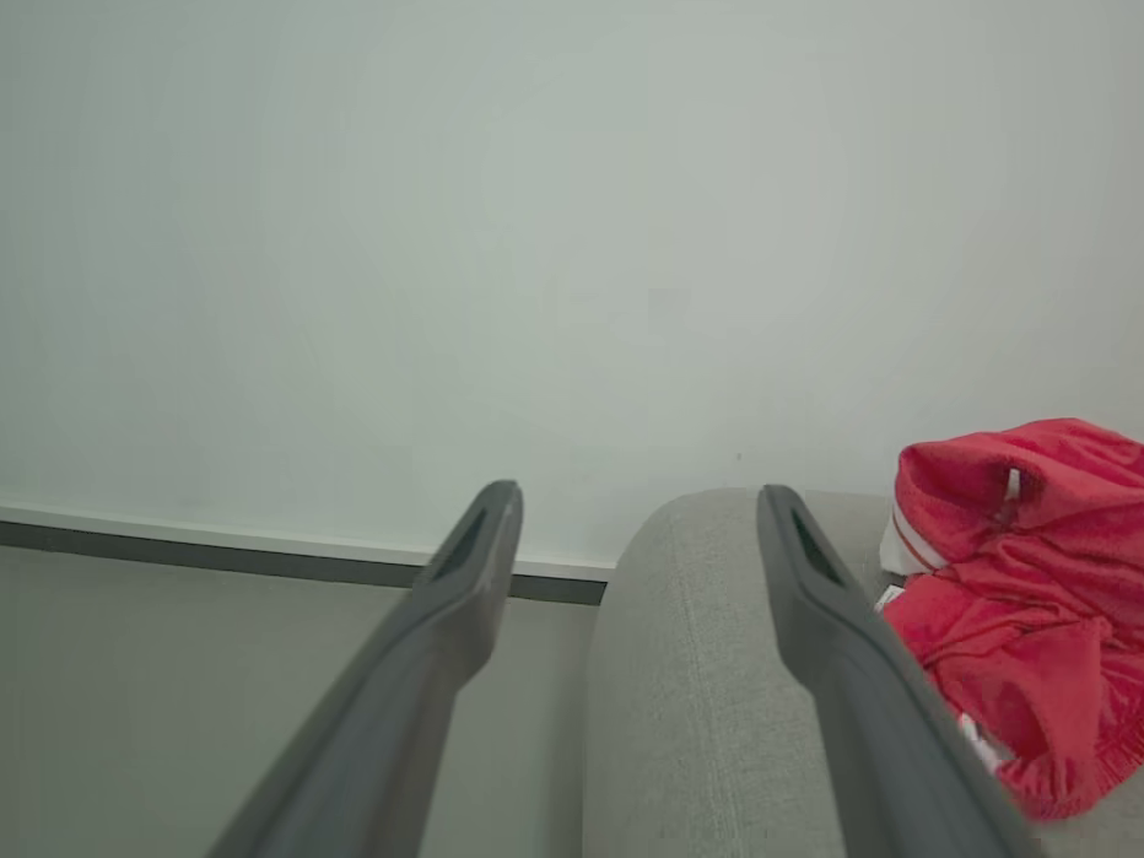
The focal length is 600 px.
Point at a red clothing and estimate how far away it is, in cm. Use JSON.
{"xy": [1075, 614], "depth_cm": 27.6}
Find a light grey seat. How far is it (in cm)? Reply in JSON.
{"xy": [705, 745], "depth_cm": 30.0}
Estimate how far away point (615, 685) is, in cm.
40.4
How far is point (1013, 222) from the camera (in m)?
0.65
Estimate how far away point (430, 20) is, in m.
0.54
